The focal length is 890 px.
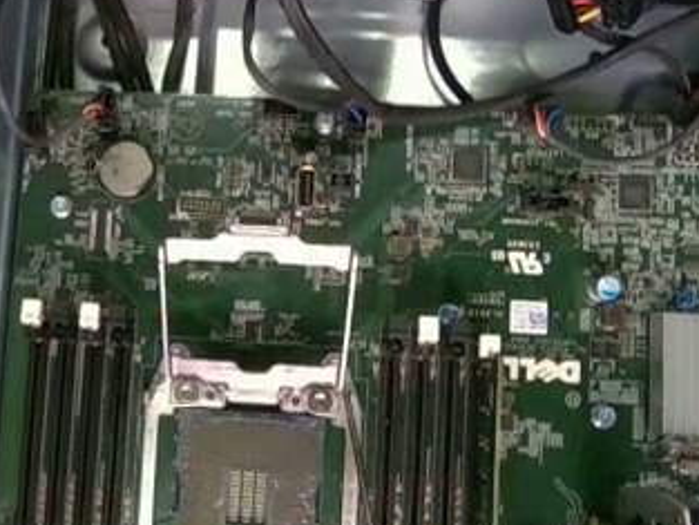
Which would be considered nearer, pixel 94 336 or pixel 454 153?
pixel 94 336

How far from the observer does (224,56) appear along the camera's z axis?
339 mm

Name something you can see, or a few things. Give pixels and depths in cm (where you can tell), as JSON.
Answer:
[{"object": "green motherboard", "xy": [499, 231], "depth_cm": 32.6}, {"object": "cpu cover", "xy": [260, 253]}]

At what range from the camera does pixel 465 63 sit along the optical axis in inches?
13.59

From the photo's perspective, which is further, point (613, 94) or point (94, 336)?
point (613, 94)

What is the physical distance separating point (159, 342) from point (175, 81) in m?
0.10

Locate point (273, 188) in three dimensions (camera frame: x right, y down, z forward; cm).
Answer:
(-2.8, -2.7, 32.1)

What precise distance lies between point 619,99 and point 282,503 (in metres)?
0.19

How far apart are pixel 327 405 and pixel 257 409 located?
0.079 ft

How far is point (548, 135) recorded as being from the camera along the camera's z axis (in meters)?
0.31

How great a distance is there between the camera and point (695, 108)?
13.02 inches

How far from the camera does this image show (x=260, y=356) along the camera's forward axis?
313 millimetres

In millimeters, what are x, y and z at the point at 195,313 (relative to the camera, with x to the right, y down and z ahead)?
(-55, 18, 313)

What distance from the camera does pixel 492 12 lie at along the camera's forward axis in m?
0.35

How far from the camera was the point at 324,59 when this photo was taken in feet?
0.91

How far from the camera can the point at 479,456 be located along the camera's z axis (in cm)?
31.3

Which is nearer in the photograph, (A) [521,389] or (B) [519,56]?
(A) [521,389]

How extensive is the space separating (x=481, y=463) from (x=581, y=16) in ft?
0.50
